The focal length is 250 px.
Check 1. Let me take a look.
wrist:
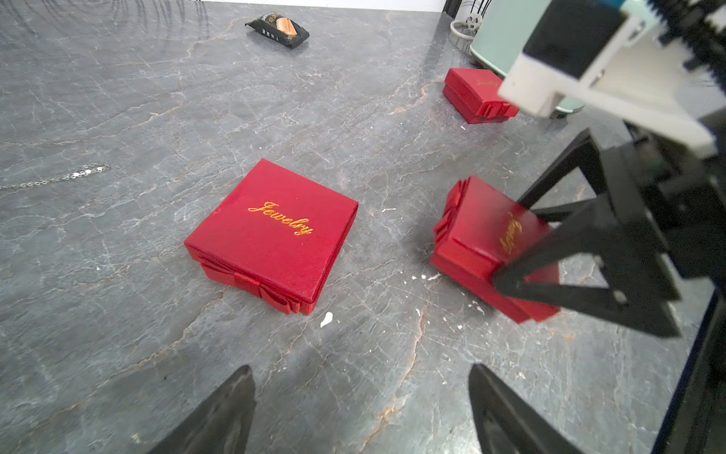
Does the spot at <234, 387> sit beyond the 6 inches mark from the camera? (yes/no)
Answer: No
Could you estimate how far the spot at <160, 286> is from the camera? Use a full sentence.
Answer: The z-distance from the camera to the spot at <160, 286> is 6.7 inches.
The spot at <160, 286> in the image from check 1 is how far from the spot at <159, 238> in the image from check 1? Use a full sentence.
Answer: The spot at <159, 238> in the image from check 1 and the spot at <160, 286> in the image from check 1 are 1.4 inches apart.
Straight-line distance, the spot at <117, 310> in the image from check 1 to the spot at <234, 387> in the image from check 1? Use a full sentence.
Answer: The distance separating the spot at <117, 310> in the image from check 1 and the spot at <234, 387> in the image from check 1 is roughly 5.3 inches.
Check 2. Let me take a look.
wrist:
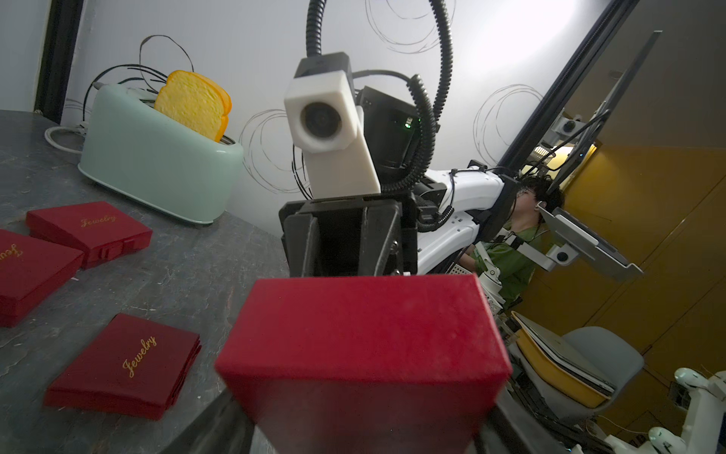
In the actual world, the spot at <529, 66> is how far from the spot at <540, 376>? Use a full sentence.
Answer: Taking depth into account, the spot at <529, 66> and the spot at <540, 376> are 35.0 inches apart.
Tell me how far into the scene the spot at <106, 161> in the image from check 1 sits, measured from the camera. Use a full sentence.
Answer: The distance from the camera to the spot at <106, 161> in the image from check 1 is 8.3 inches.
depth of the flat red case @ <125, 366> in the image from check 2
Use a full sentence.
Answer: The camera is separated from the flat red case @ <125, 366> in the image from check 2 by 9.5 inches.
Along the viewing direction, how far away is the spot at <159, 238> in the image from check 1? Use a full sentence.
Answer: The spot at <159, 238> in the image from check 1 has a depth from the camera of 7.3 inches.
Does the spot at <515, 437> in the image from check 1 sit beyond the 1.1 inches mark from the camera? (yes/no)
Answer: Yes
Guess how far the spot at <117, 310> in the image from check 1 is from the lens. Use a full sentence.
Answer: Relative to the camera, the spot at <117, 310> in the image from check 1 sits at a depth of 6.2 inches.
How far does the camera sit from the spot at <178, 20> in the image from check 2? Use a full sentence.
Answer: Judging by eye, the spot at <178, 20> in the image from check 2 is 21.4 inches from the camera.
